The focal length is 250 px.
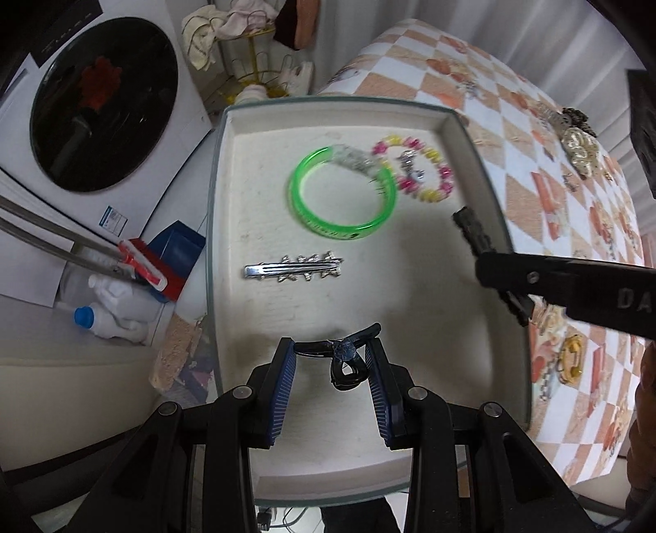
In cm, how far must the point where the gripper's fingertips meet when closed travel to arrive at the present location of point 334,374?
1.9

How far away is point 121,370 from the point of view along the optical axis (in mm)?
443

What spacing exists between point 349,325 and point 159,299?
0.685m

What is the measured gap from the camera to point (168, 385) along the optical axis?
0.153 metres

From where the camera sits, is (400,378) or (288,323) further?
(288,323)

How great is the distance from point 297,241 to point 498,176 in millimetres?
222

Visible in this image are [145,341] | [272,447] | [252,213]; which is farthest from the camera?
[145,341]

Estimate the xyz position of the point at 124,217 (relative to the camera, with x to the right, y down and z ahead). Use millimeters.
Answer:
(-650, -198, 581)

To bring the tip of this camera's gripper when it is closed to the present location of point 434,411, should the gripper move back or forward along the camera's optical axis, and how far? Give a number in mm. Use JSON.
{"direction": "back", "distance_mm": 65}

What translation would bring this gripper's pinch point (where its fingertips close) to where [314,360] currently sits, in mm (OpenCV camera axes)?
(-11, 17, 27)

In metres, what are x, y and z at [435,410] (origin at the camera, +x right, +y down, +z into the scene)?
(0.032, 0.040, 0.066)

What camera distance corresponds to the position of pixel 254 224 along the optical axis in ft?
0.571

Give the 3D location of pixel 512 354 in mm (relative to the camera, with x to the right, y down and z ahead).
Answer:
(141, 57, 153)

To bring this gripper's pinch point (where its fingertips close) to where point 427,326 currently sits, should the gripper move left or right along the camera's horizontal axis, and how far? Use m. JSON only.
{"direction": "right", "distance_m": 0.068}

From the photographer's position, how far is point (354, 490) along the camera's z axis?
0.395ft

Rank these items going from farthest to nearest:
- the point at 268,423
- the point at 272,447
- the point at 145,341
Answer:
the point at 145,341 → the point at 272,447 → the point at 268,423

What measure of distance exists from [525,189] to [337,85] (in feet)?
0.799

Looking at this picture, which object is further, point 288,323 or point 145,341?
point 145,341

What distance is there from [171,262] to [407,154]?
2.594 feet

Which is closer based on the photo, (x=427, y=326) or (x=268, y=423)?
(x=268, y=423)

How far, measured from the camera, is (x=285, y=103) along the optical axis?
0.168 metres

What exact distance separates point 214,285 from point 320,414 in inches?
4.18

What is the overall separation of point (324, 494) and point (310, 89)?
105.4 centimetres

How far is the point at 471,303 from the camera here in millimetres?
174

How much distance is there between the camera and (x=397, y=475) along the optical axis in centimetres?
13.0

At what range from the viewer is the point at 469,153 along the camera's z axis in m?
0.177

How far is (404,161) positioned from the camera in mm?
193
